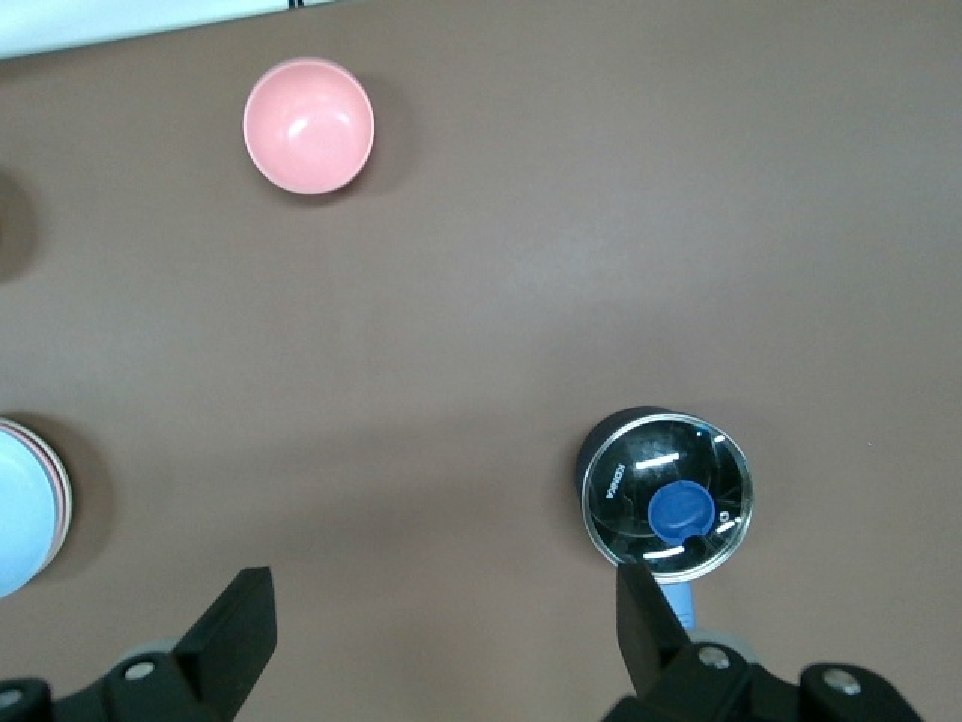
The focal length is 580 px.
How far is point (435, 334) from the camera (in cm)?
65.6
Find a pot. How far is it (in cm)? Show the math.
Position in the image: (668, 497)
Edge pixels: (664, 409), (664, 581)
Apparent span = 581 - 409 = 172 px
True span ≈ 18.5 cm
Distance from the camera = focal length · true span / apparent span = 580 · 18.5 / 172 = 62.4 cm
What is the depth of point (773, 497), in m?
0.66
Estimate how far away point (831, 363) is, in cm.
65.2
